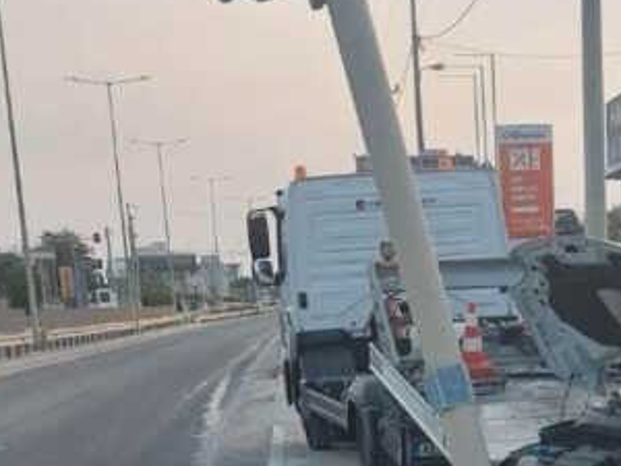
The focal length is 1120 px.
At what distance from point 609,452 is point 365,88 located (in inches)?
67.4

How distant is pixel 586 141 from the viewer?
43.0ft

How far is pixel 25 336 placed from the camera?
44.4m

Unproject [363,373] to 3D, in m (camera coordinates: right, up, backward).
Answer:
(0.54, -1.45, -11.51)

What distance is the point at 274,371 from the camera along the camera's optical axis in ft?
84.0

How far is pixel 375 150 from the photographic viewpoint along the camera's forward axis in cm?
386

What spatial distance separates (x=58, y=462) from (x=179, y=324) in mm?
64676

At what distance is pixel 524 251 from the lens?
183 inches

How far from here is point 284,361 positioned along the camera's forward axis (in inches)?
541

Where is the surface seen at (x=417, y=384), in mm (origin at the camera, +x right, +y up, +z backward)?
(817, -1164, -8567)

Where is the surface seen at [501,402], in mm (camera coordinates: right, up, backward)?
(1546, -1372, -8906)

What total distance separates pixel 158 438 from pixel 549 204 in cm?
1734

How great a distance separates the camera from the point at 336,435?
38.4 feet

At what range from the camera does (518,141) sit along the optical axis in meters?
28.8

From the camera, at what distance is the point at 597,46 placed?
1299 centimetres
